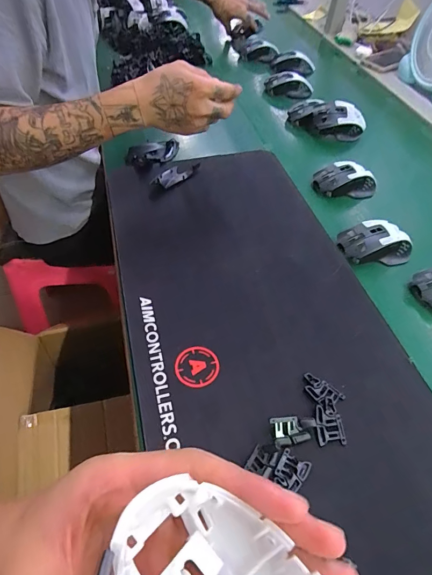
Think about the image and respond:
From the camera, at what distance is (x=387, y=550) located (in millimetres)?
298

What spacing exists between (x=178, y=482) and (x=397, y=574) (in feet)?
0.87

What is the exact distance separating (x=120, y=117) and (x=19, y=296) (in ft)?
1.95

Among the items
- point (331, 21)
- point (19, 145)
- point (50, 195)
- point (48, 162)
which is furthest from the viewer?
point (331, 21)

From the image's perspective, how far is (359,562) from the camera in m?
0.29

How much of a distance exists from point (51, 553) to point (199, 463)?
0.221ft

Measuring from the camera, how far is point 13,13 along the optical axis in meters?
0.38

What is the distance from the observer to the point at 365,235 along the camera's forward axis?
1.684 ft

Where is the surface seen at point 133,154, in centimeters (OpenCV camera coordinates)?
(-14.9, -24.1, 65.3)

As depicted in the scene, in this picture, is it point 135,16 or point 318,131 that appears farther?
point 135,16

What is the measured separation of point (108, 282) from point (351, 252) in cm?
58.4

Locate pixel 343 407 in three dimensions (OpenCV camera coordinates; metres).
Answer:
(0.130, 0.122, 0.368)

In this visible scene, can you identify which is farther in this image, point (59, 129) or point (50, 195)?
point (50, 195)

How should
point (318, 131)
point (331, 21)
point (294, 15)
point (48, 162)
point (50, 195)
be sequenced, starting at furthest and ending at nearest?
point (294, 15), point (331, 21), point (318, 131), point (50, 195), point (48, 162)

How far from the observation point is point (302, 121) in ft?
2.56

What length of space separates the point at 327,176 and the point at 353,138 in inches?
8.37

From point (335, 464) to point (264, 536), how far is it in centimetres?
22.6

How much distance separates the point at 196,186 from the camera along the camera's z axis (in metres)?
0.60

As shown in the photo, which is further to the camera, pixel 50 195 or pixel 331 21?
pixel 331 21

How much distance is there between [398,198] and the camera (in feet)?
3.43

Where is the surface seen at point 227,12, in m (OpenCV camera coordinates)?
(0.032, -0.800, 1.052)

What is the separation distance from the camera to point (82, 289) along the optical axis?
52.32 inches

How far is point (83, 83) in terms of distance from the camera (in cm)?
59.2
